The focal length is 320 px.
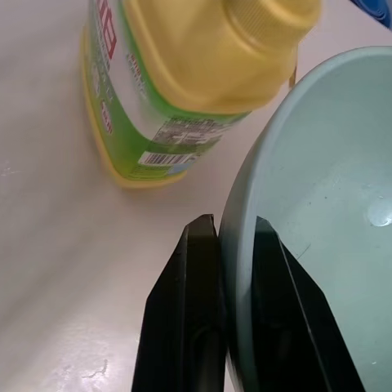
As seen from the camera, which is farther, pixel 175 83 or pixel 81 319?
pixel 81 319

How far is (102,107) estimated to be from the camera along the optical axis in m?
0.20

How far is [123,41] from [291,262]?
0.423 ft

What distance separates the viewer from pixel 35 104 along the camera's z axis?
9.83 inches

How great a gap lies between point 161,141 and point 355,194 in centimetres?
9.7

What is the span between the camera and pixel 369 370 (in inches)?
4.87

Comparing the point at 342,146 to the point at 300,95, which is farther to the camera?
the point at 342,146

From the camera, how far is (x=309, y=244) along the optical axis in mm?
123

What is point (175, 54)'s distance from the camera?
122 mm

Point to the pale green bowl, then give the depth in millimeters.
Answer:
(359, 204), 130 millimeters

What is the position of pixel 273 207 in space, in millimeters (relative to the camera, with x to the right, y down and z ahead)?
(27, 4, 111)

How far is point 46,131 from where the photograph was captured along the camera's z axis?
0.25 m

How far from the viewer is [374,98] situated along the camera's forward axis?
107 millimetres

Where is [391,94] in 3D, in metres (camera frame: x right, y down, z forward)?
(0.067, -0.035, 0.107)

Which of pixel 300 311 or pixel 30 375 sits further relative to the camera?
pixel 30 375

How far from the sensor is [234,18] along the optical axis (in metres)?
0.11

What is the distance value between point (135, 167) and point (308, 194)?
0.11 m

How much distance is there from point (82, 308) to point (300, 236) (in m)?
0.17
